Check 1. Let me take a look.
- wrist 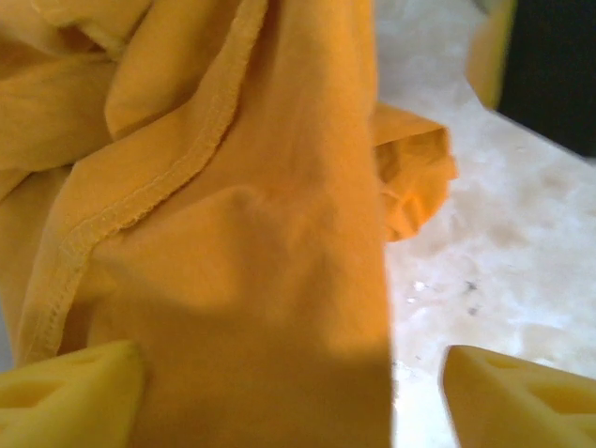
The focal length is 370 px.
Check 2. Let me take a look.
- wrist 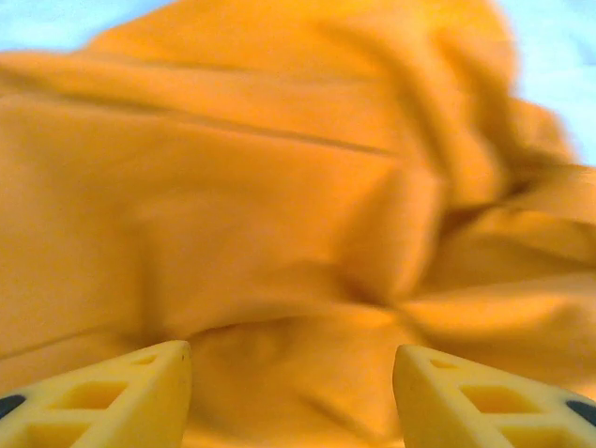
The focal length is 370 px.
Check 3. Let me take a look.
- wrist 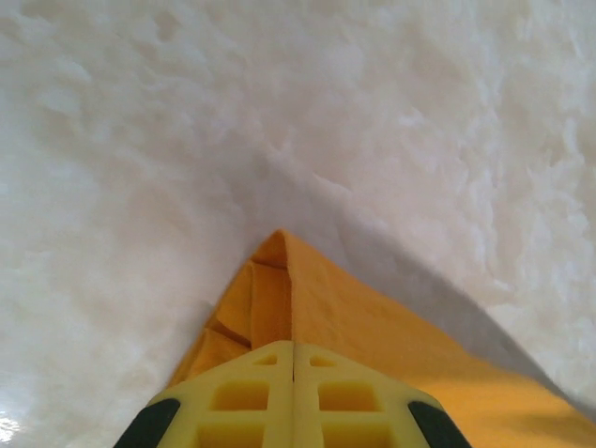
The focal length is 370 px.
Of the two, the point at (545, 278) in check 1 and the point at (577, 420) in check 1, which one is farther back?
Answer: The point at (545, 278) in check 1.
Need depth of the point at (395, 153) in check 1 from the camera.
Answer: Around 9 inches.
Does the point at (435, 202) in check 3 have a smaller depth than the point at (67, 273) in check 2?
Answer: No.
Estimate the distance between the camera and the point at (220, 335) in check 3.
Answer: Around 7 inches.
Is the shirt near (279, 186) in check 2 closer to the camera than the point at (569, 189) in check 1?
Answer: Yes.
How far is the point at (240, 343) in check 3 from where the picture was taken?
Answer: Around 7 inches.
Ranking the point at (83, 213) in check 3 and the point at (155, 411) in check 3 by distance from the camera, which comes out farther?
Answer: The point at (83, 213) in check 3.
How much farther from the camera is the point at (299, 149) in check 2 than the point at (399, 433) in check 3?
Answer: 5 inches.
